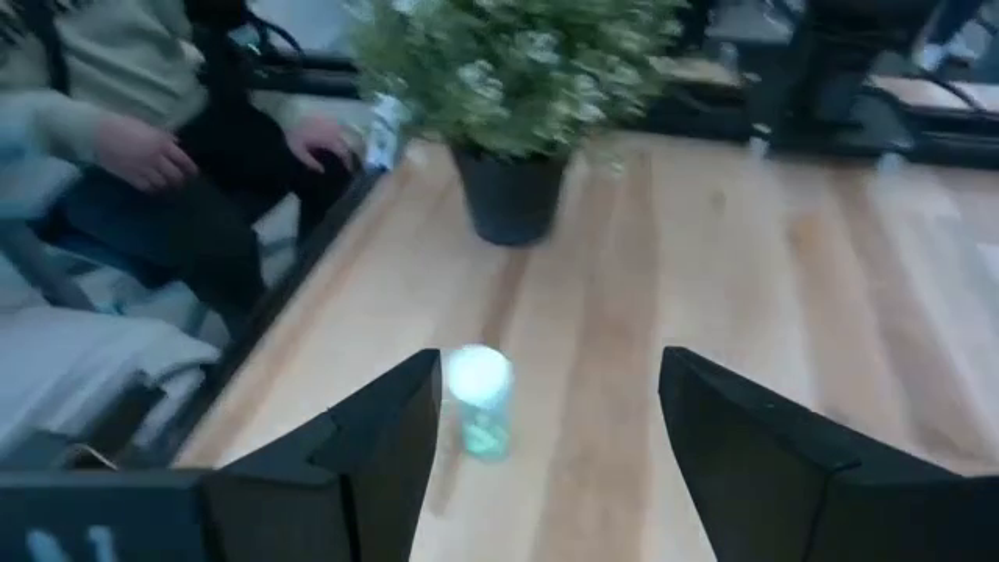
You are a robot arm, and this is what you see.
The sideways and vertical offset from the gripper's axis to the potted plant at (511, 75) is 0.3 in to the left and 2.5 in up.
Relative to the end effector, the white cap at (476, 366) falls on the left.
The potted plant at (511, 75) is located 6.9 in from the end effector's fingertips.
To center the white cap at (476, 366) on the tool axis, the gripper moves 0.9 in to the left and 2.1 in down.
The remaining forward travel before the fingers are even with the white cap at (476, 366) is 3.9 in.
